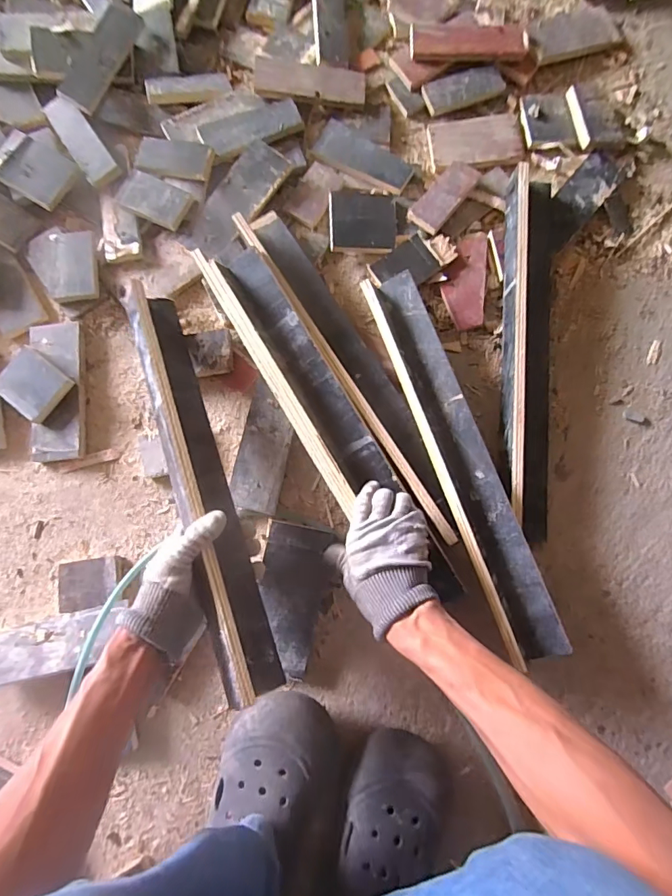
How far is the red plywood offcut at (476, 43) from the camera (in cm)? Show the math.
Edges: (410, 43), (529, 43)
Real size ≈ 18.2 cm
Size in pixels = 529 − 410 = 119 px
Focal length ≈ 450 px
Depth = focal length × real size ÷ size in pixels = 450 × 18.2 ÷ 119 = 68.8 cm
